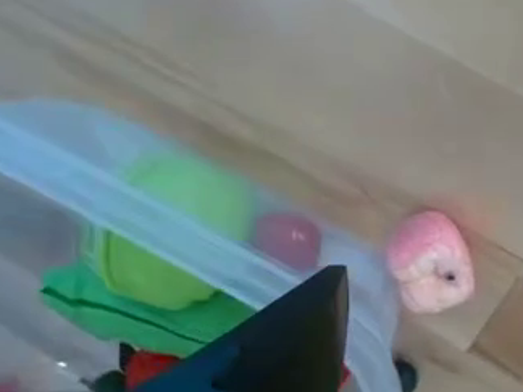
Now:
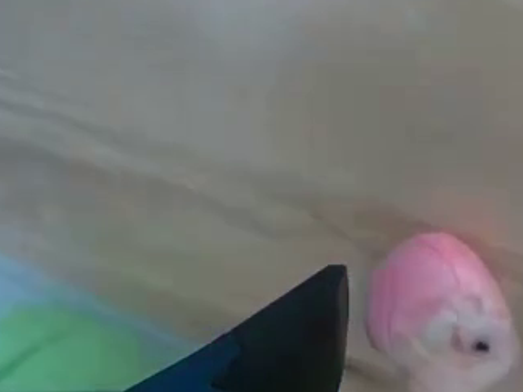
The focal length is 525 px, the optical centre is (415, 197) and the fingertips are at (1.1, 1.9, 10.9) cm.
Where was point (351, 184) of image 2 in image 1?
[385, 170]
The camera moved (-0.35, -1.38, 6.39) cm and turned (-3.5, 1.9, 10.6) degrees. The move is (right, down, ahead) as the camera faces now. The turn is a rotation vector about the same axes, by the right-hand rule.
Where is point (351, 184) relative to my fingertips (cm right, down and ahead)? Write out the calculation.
Same point in image 1: (385, 170)
Lens distortion: small
Corrected for the turn = (385, 170) rotated by (3.5, -1.9, -10.6) degrees = (360, 145)
Shift in y = 145 - 184 = -39 px
Pixels from centre = 145 - 197 = -52 px
Depth = (focal length × move down - pixels from centre × move ahead) / shift = (525 × (-1.38) - (-52) × 6.39) / (-39) = (-724.5 - (-332.28)) / (-39) = -392.22 / (-39) = 10.1 cm
Right of the camera = (x - centre x) × depth / focal length = (351 - 415) × 10.1 / 525 = -1.2 cm
Down from the camera = (y - centre y) × depth / focal length = (184 - 197) × 10.1 / 525 = -0.3 cm
Offset = (right, down, depth) - fingertips = (-1.2, -0.3, 10.1) - (1.1, 1.9, 10.9) = (-2.3, -2.2, -0.8) cm
Between the fingers? no
